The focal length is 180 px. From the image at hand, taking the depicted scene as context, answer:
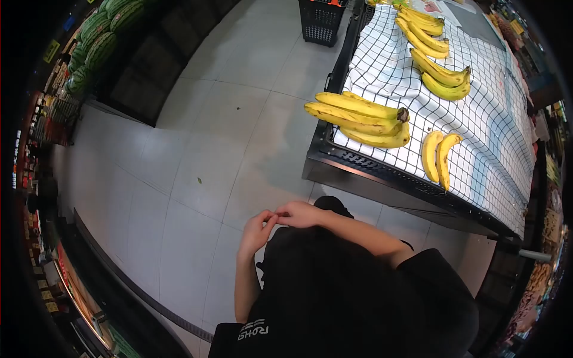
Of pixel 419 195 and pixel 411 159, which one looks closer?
pixel 411 159

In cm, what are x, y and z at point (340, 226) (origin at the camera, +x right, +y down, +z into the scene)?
(10.0, 9.6, 38.4)

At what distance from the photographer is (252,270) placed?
40.2 centimetres

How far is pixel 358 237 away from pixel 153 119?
2.064 metres

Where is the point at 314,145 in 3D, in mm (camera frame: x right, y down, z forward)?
(63, -115, 572)

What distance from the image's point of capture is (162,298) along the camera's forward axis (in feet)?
4.180

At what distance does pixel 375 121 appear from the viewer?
1.287 feet

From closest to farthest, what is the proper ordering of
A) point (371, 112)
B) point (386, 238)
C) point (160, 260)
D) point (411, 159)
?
point (386, 238)
point (371, 112)
point (411, 159)
point (160, 260)

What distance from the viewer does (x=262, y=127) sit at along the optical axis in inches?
54.67

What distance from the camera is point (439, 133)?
43.4cm

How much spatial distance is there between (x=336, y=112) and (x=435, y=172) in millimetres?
353

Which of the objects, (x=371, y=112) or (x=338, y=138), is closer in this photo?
(x=371, y=112)

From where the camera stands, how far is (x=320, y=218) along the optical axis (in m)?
0.409

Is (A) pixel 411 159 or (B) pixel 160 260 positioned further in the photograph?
(B) pixel 160 260

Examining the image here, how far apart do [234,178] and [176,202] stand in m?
0.619

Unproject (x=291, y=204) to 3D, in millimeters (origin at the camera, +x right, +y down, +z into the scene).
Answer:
(-9, 53, 451)

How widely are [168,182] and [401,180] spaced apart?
5.696 ft

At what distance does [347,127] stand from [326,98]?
0.297 ft

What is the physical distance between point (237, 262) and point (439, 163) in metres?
0.631

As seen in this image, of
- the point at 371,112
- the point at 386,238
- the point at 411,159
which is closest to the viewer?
the point at 386,238

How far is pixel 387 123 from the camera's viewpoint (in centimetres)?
37.7

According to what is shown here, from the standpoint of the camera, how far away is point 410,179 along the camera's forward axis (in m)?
0.532

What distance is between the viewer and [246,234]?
1.366 ft
